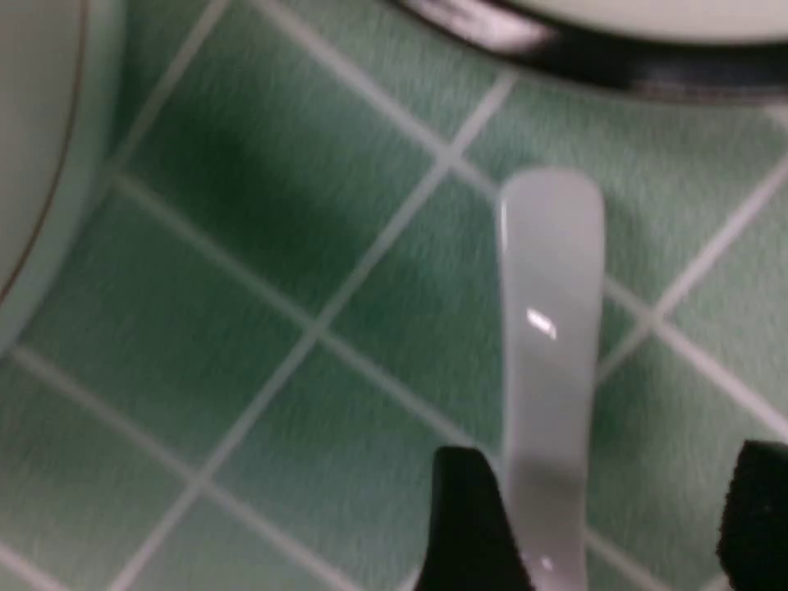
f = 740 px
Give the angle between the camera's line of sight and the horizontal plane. 77°.
